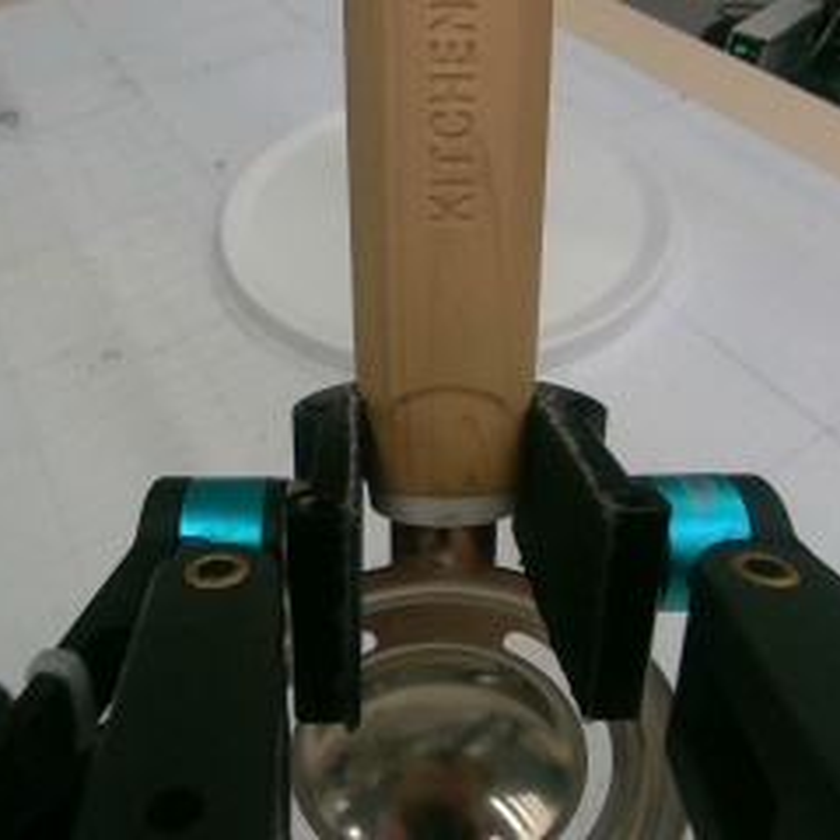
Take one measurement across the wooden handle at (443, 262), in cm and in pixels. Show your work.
Real size ≈ 2.3 cm
Edge pixels: (355, 262), (537, 262)
Apparent size = 537 - 355 = 182 px
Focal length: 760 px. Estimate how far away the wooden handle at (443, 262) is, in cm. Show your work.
Depth = focal length × real size / apparent size = 760 × 2.3 / 182 = 9.6 cm
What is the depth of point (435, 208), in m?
0.093
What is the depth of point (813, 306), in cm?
31.1
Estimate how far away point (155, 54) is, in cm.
50.9
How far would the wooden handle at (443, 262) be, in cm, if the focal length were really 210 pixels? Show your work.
Depth = focal length × real size / apparent size = 210 × 2.3 / 182 = 2.7 cm
